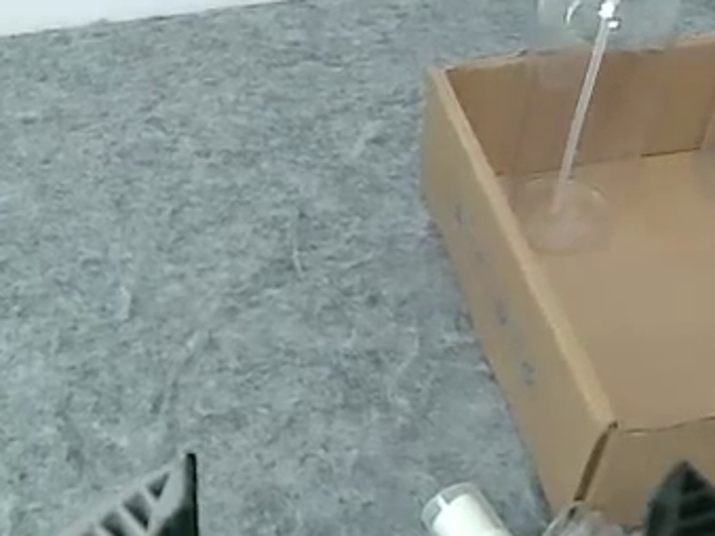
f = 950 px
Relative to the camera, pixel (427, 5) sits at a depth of 0.41 metres.
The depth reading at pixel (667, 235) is 0.33 metres.
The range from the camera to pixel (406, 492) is 0.24 metres.
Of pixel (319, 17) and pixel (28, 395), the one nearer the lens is pixel (28, 395).
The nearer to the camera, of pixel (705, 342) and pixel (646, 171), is pixel (705, 342).
